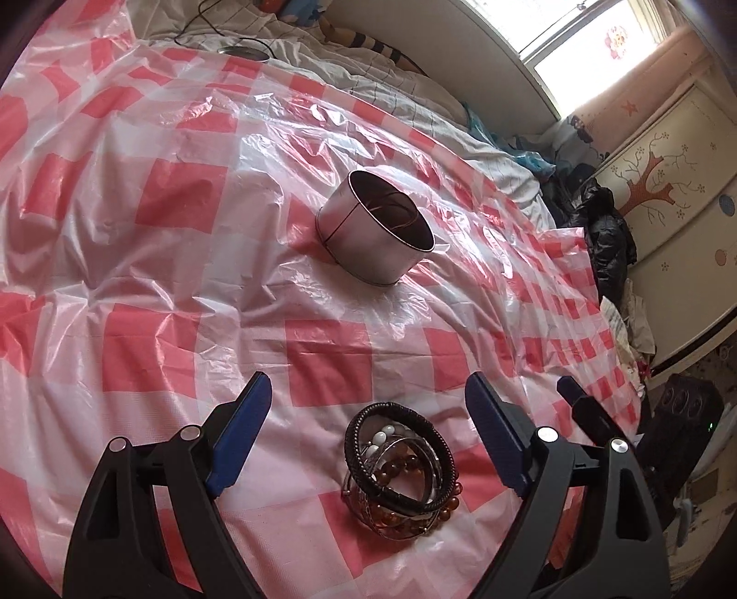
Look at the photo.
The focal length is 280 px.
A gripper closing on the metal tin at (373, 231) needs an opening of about 9 cm.
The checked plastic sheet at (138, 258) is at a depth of 13 cm.
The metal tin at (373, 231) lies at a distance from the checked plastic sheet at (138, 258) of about 16 cm.
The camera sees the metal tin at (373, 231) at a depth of 21 cm.
